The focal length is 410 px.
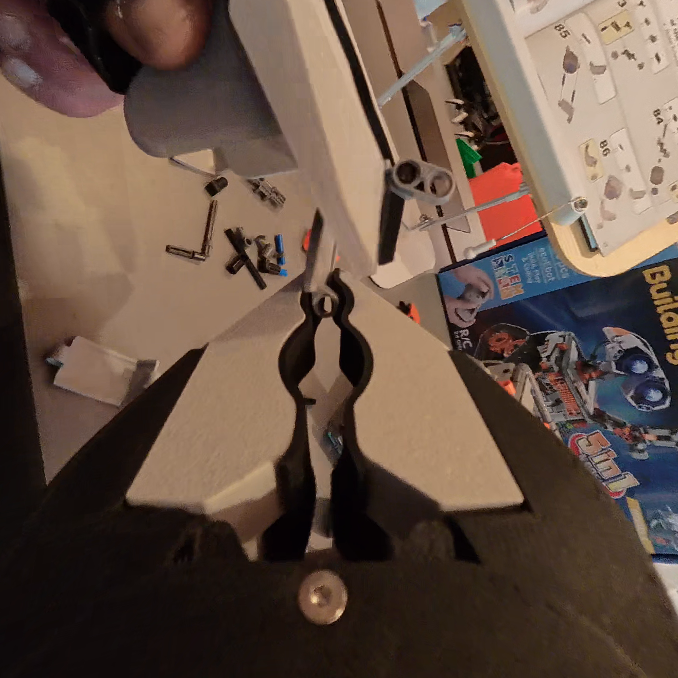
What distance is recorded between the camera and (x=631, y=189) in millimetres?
342

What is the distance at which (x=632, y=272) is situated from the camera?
0.395 meters

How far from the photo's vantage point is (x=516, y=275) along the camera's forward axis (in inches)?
17.97

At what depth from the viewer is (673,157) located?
0.346m

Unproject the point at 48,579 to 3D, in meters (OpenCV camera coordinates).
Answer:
(-0.038, 0.031, 0.056)

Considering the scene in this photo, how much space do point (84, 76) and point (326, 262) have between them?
10.2cm

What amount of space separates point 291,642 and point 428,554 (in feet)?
0.069

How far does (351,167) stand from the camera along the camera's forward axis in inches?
3.65

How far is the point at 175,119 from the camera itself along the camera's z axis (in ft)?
0.331

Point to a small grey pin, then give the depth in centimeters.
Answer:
[324,304], 12.5 centimeters

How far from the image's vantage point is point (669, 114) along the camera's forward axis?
13.28 inches

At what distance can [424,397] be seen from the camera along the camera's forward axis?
0.275ft

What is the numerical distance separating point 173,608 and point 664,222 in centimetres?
45.4

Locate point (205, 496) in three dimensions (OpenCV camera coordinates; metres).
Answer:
(-0.021, 0.024, 0.065)
